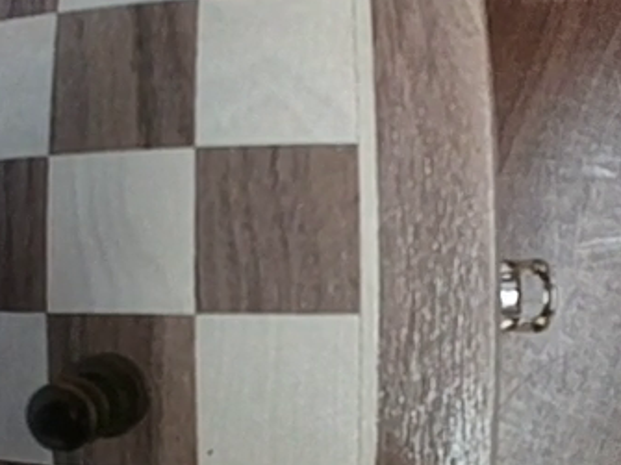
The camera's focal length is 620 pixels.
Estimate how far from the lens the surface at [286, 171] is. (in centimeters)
11.2

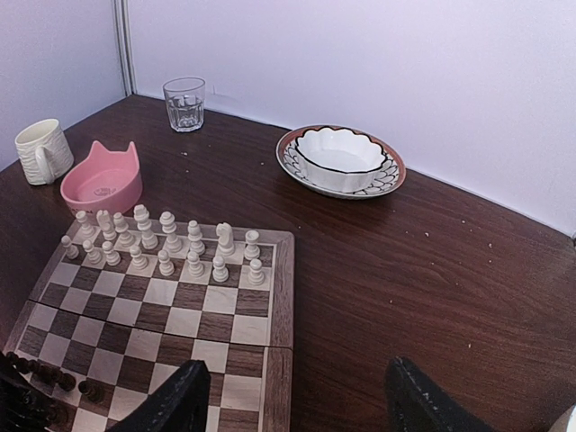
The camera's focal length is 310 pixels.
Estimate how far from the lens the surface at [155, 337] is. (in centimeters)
23.7

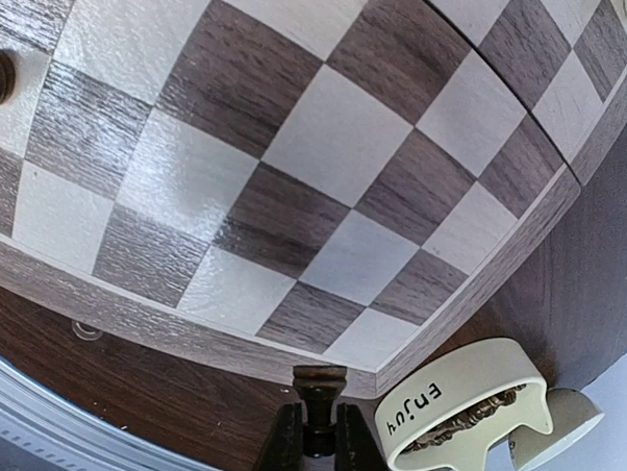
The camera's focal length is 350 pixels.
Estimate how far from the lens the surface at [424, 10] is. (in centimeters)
7.3

